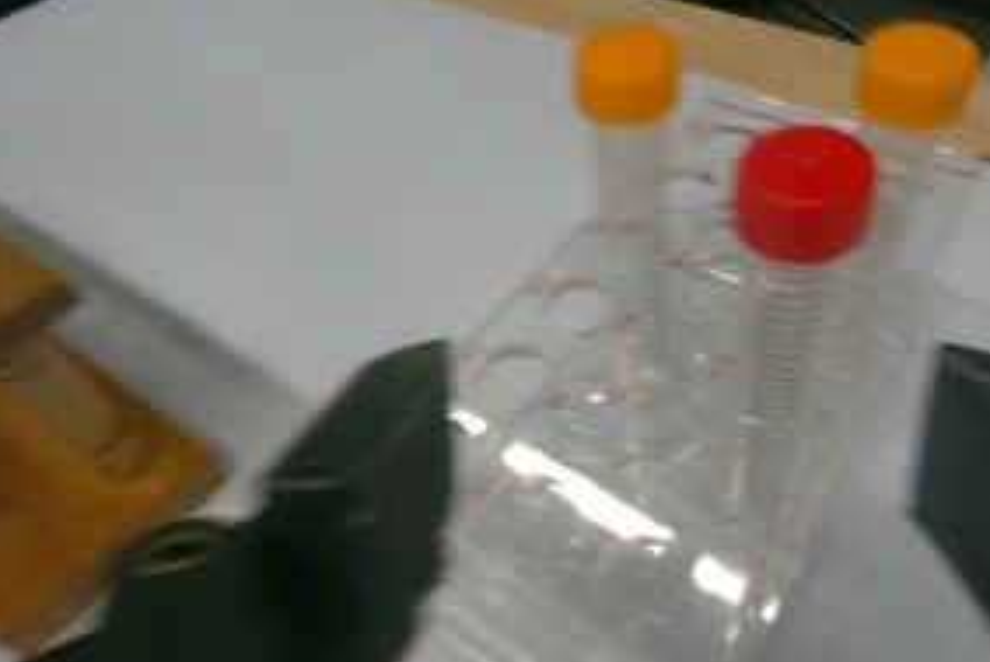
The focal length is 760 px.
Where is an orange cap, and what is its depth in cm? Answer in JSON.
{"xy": [918, 61], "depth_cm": 13.7}
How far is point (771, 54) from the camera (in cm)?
41.2
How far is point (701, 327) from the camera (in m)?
0.17
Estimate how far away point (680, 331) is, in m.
0.17
